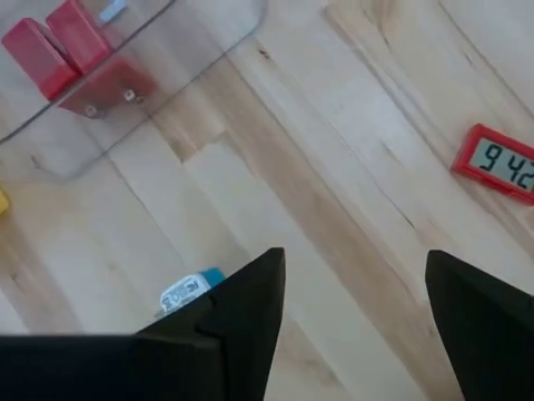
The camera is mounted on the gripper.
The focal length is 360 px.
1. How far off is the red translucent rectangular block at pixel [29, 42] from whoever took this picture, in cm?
24.1 centimeters.
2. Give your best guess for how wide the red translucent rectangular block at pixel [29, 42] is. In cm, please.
The red translucent rectangular block at pixel [29, 42]: about 2.8 centimeters.
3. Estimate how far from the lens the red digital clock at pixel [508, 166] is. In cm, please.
I'd estimate 25.2 centimeters.
